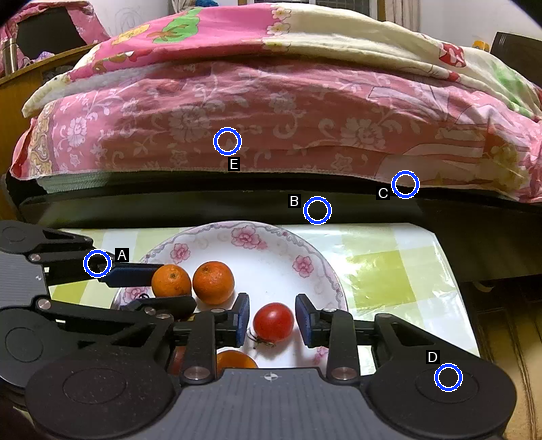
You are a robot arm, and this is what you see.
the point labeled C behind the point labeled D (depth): 17.8 centimeters
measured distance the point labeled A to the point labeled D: 18.7 centimeters
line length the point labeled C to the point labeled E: 18.0 centimeters
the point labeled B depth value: 24.9 centimeters
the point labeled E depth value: 22.4 centimeters
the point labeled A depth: 13.8 centimeters
